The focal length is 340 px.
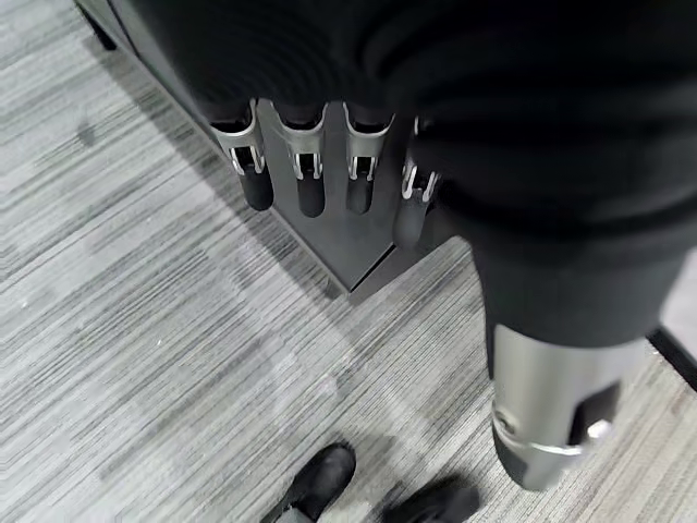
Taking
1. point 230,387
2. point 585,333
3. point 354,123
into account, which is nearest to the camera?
point 585,333

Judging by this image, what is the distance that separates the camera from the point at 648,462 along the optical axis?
622 millimetres

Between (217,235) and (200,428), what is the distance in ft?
1.07

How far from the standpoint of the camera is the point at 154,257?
1.946 ft

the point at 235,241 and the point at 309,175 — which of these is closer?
the point at 309,175

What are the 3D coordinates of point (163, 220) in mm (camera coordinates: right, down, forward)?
(-342, -110, 609)

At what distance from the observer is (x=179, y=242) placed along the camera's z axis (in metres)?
0.60

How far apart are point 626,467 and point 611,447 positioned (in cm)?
4.4

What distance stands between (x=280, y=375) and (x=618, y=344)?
56.6cm

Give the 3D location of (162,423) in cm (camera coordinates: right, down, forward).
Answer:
(-30.7, 22.5, 54.4)

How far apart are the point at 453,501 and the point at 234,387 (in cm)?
41.2

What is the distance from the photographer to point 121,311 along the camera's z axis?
0.57 meters

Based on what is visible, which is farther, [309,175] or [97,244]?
[97,244]

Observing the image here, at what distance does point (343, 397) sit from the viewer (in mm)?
587

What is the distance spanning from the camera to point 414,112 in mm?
64

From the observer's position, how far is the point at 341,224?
0.760ft

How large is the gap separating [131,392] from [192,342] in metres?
0.12

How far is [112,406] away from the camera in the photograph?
1.770ft

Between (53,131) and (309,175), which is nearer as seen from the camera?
(309,175)

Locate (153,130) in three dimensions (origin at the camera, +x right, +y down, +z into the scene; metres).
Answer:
(-0.381, -0.286, 0.642)

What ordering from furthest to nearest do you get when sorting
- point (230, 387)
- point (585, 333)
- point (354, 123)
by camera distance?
point (230, 387) → point (354, 123) → point (585, 333)

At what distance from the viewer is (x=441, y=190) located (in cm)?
7.2

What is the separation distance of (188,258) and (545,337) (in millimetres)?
630
